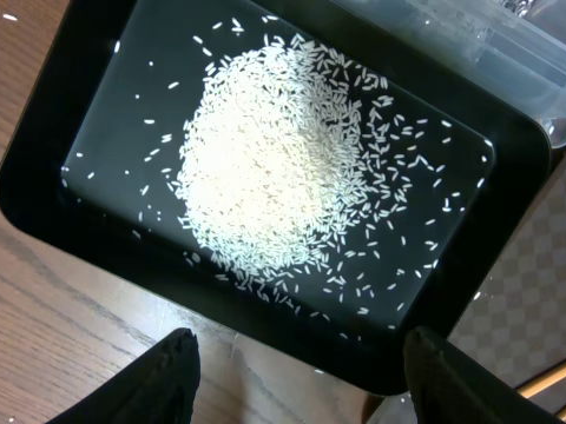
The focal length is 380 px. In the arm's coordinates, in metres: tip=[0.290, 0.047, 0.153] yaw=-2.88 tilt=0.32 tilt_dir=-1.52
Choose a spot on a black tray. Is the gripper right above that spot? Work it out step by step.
Black tray: pixel (79, 216)
Where the gripper would land: (279, 229)
Offset right in the picture ≈ -0.130 m
Offset up in the picture ≈ 0.009 m
Picture right, in the arm's axes = (cos(yaw), sin(yaw)) = (cos(-2.88), sin(-2.88)) = (-0.966, -0.259)
Picture up, in the arm's axes = (-sin(yaw), cos(yaw)) = (0.259, -0.966)
Move = offset right · picture right + offset up · picture up = -0.130 · (-0.966, -0.259) + 0.009 · (0.259, -0.966) = (0.128, 0.025) m
New position = tip + move = (0.290, 0.047) + (0.128, 0.025) = (0.418, 0.072) m
Length of the move = √(0.128² + 0.025²) = 0.130 m
Lined up (within 0.02 m)? 0.130 ≥ 0.02, so no
